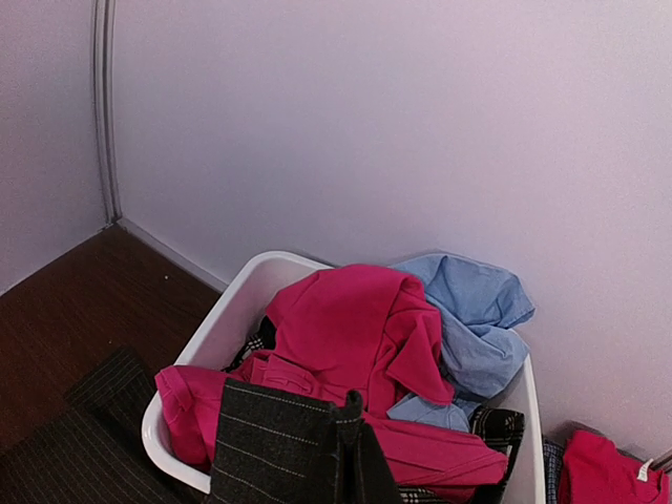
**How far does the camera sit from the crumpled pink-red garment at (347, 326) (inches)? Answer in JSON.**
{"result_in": 15}

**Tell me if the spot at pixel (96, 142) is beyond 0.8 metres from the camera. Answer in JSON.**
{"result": false}

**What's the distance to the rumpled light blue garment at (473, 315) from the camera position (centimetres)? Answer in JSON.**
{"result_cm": 37}

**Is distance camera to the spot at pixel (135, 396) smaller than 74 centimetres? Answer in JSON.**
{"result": true}

